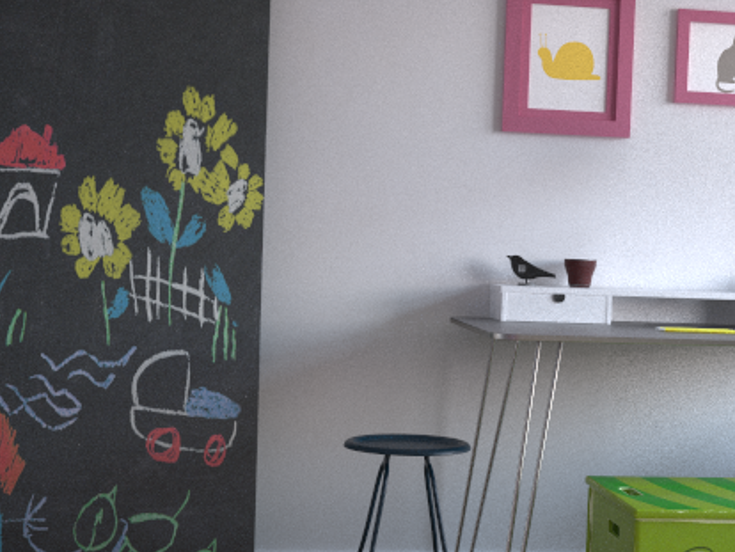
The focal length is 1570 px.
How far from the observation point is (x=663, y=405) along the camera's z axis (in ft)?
14.8

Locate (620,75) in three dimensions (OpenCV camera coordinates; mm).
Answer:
(723, -574, 4465)

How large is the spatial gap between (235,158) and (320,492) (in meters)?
0.96

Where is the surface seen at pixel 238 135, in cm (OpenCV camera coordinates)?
(-34, -38, 429)

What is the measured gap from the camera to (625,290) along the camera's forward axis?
4296mm

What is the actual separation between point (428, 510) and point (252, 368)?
674 mm

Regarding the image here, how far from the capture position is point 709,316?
4.51 metres

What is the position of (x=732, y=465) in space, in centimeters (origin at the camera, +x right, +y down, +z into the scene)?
(107, 56, 454)

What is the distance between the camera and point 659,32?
4.49 meters

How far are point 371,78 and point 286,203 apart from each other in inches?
16.6

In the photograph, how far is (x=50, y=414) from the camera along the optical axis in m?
4.20

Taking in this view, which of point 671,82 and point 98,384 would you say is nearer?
point 98,384

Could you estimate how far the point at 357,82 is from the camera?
443 centimetres

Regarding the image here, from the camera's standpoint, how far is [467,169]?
4.46 meters

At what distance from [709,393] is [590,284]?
504 millimetres

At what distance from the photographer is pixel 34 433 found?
4.19 metres

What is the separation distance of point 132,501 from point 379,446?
2.32ft

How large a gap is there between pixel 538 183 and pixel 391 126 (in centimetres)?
45

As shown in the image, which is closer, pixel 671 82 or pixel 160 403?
pixel 160 403

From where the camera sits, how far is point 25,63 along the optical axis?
4.26 m
